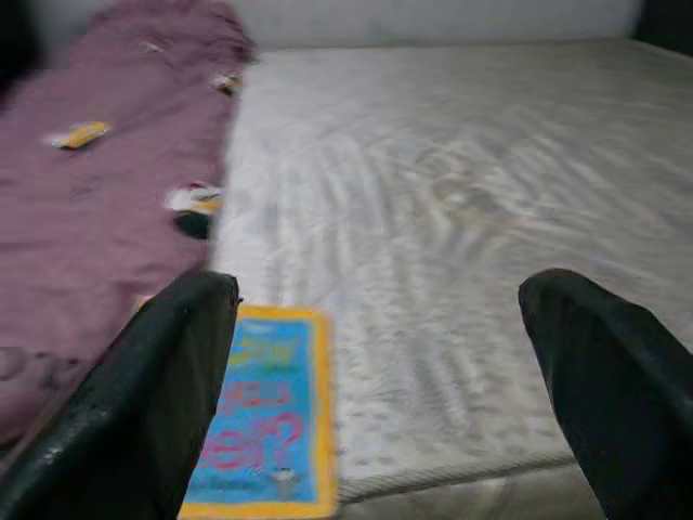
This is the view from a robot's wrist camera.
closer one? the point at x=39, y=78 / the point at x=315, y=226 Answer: the point at x=315, y=226
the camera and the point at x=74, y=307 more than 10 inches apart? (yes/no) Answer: yes
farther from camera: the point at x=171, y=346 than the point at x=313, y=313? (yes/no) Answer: no
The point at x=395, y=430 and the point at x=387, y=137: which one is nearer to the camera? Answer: the point at x=395, y=430
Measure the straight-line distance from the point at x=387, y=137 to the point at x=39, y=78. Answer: about 30.2 inches
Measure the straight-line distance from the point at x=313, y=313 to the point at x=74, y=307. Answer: about 7.7 inches
